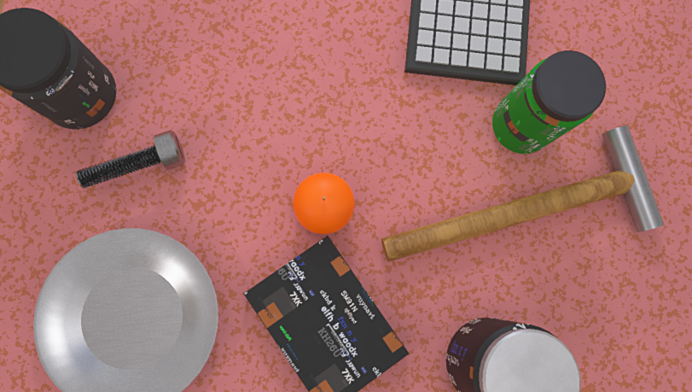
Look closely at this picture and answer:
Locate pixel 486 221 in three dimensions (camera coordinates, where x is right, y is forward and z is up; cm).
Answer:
(14.2, 59.0, -2.6)

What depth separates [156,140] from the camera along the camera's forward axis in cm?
57.9

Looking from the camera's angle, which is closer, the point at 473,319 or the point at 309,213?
the point at 309,213

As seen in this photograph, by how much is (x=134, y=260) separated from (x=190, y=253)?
60 mm

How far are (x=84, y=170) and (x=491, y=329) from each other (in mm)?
420

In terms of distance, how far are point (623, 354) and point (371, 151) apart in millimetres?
334

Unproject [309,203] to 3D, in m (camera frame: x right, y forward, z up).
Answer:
(-0.035, 0.557, -0.007)

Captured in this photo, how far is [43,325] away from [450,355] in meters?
0.40

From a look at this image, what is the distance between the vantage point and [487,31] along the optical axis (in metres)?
0.64

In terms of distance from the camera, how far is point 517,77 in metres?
0.63

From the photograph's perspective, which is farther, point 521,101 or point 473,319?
point 473,319

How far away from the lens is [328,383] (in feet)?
1.84

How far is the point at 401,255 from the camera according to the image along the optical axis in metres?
0.59

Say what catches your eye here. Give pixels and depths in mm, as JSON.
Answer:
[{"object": "bolt", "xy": [136, 160], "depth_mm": 585}, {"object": "box", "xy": [326, 324], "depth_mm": 569}, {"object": "jar", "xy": [511, 363], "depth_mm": 465}, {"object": "plate", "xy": [125, 318], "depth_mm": 583}]

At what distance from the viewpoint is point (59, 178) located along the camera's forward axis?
1.987 ft

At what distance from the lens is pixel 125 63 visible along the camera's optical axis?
2.058 ft

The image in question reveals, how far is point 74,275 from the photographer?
0.58 meters

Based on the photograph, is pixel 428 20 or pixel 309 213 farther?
pixel 428 20
